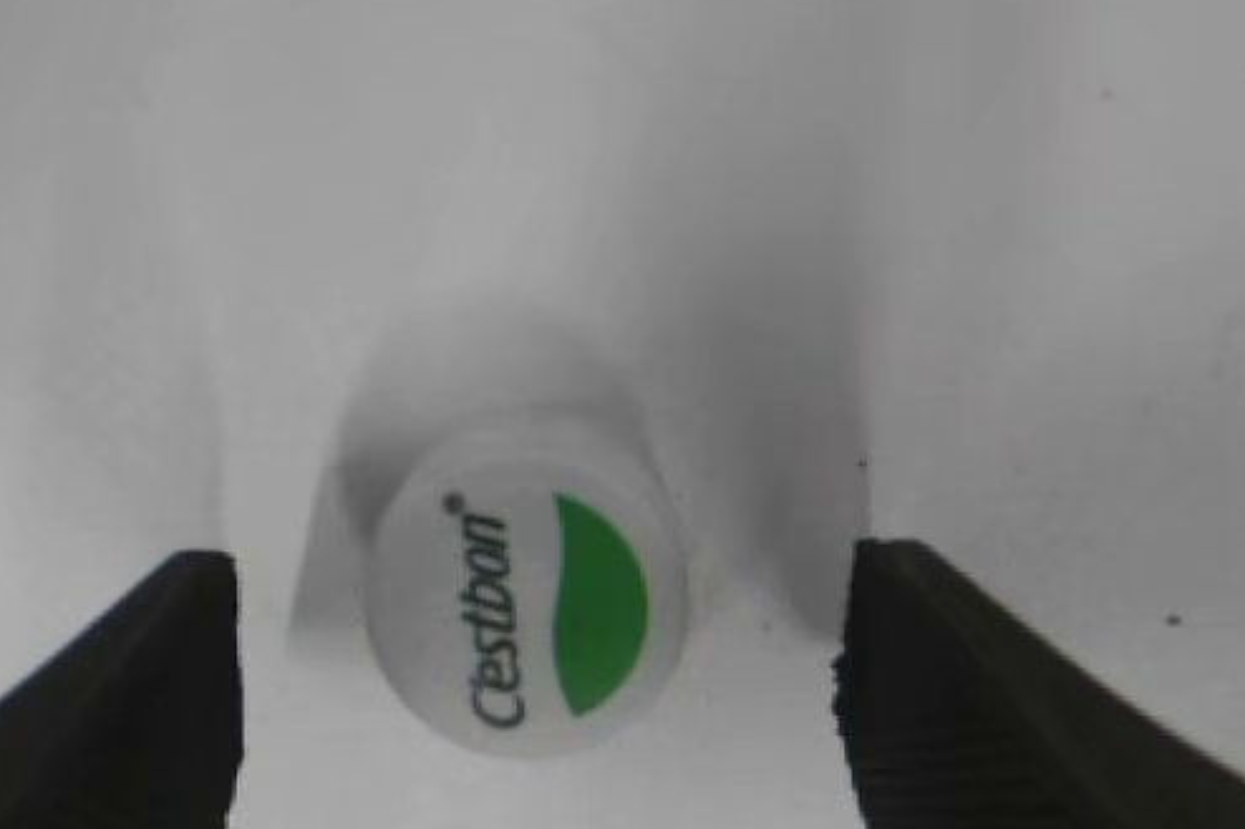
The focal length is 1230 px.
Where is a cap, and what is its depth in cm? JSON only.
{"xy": [530, 611], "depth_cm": 10.9}
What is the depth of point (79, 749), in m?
0.08
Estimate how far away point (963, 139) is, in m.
0.11
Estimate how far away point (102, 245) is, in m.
0.12
